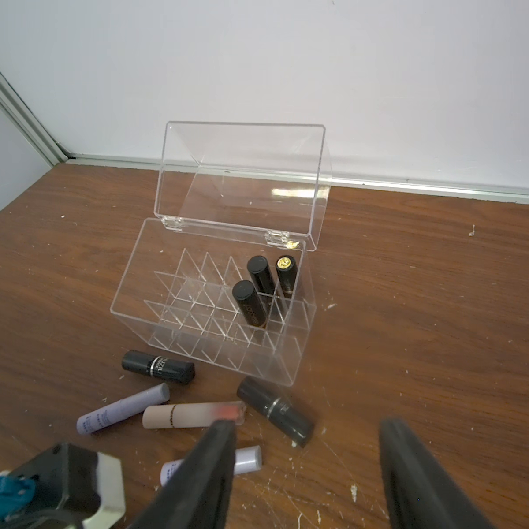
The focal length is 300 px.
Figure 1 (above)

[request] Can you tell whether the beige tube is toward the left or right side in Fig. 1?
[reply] Left.
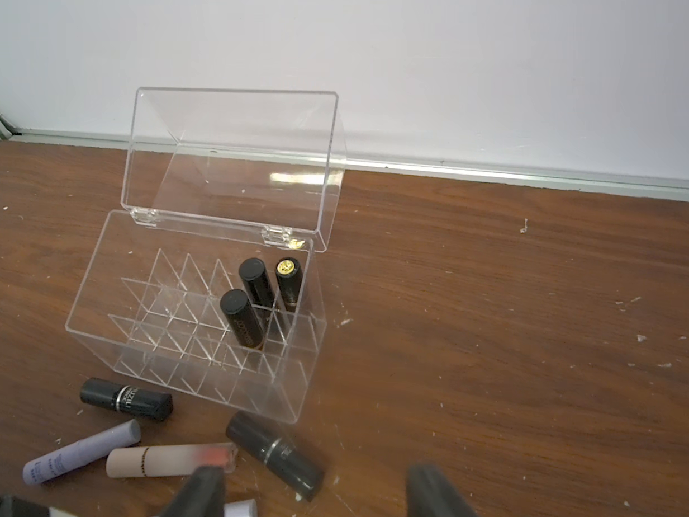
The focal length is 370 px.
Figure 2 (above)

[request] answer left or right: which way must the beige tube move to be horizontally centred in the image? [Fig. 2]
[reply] Right.
